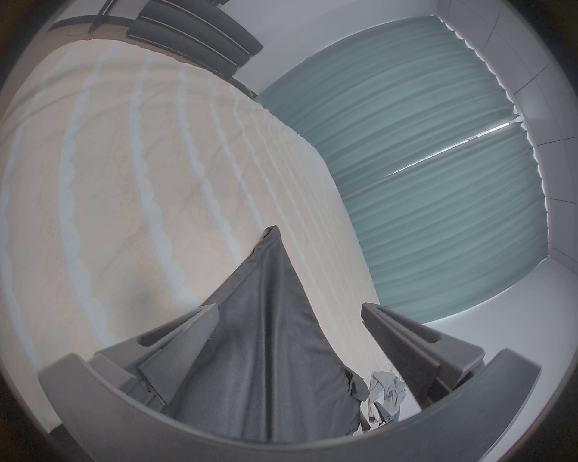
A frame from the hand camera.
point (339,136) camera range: 134 cm
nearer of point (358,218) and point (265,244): point (265,244)
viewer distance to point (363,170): 131 cm
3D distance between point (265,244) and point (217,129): 23 cm
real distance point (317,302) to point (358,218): 129 cm
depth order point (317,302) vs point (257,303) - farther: point (317,302)
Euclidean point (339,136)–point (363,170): 41 cm
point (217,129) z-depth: 24 cm
